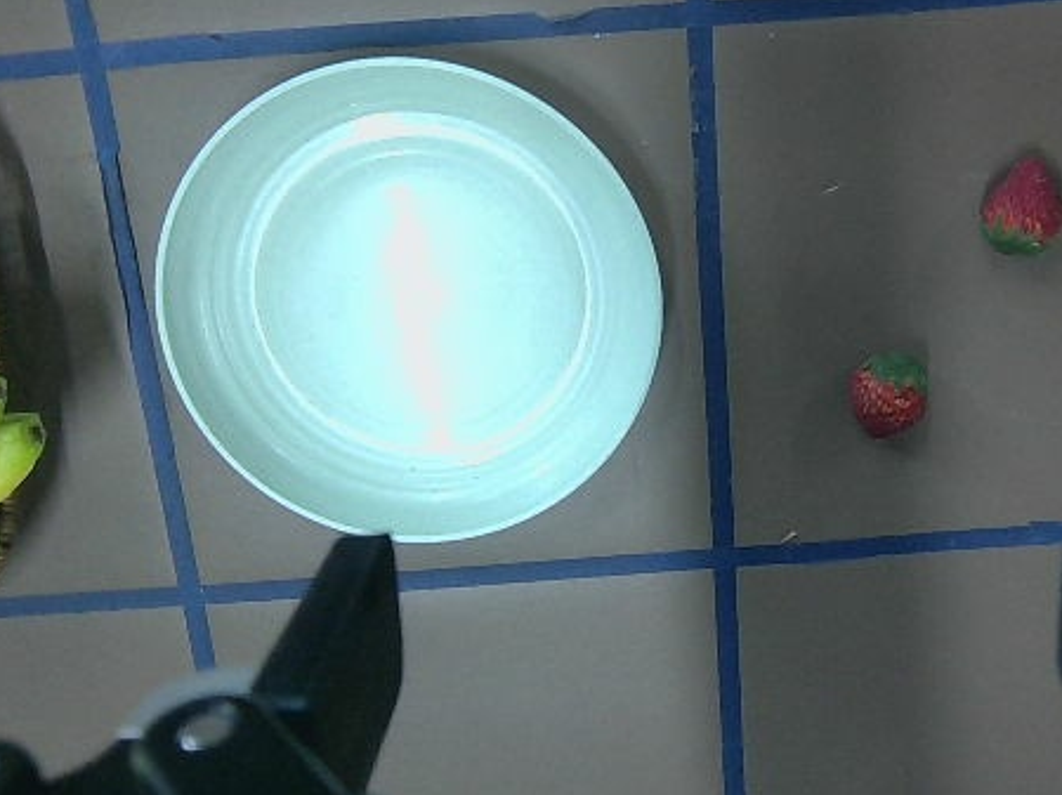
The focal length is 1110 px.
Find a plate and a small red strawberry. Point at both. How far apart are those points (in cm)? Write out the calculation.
Plate: pixel (407, 291), depth: about 45.0 cm
Small red strawberry: pixel (890, 385), depth: about 44.8 cm
Gap in the image plane: about 20.0 cm
Depth gap = 45.0 - 44.8 = 0.2 cm
Total distance = sqrt(gap in the image plane^2 + depth gap^2) = sqrt(20.0^2 + 0.2^2) = 20.0 cm
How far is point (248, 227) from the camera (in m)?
0.437
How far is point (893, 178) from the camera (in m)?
0.450
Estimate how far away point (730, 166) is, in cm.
44.7
